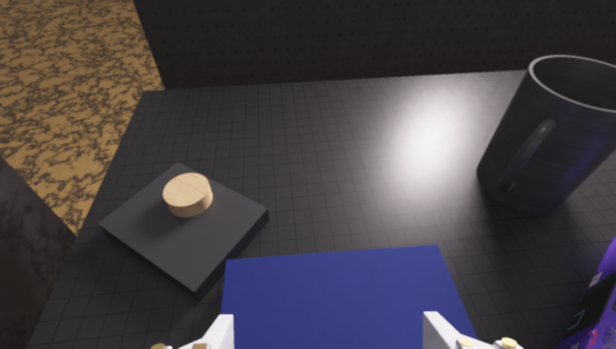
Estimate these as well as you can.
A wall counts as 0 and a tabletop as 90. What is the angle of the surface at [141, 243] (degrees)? Approximately 90 degrees
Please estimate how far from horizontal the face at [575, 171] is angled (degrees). Approximately 89 degrees
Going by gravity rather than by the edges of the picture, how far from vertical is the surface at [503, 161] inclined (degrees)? Approximately 1 degree
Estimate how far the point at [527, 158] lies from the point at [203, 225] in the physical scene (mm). Approximately 281 millimeters
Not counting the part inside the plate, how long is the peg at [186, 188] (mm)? Approximately 16 millimeters
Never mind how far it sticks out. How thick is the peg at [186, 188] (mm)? Approximately 41 millimeters
